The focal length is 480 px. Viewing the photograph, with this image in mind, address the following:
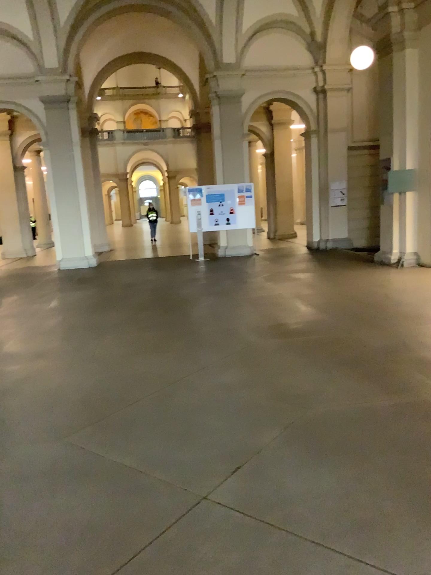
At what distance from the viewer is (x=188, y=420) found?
3.15 metres

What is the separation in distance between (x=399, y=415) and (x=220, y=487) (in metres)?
1.33

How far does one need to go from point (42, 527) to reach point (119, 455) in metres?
0.64

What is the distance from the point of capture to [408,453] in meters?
2.58

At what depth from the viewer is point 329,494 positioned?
226 cm

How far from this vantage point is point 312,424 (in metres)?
2.98

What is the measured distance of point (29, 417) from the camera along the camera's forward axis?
333 cm

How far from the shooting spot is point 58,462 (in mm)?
2699

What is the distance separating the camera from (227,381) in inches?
149

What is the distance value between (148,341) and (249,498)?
2762mm

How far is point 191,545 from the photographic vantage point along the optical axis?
1.98 metres

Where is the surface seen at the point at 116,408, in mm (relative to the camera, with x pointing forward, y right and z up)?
(3375, -692, -903)

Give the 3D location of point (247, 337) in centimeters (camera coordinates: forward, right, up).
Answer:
(488, 33, -57)

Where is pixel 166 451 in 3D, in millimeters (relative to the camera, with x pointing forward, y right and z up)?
(2754, -280, -983)

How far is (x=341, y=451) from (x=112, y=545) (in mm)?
1310

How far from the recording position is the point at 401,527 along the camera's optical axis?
6.62 feet
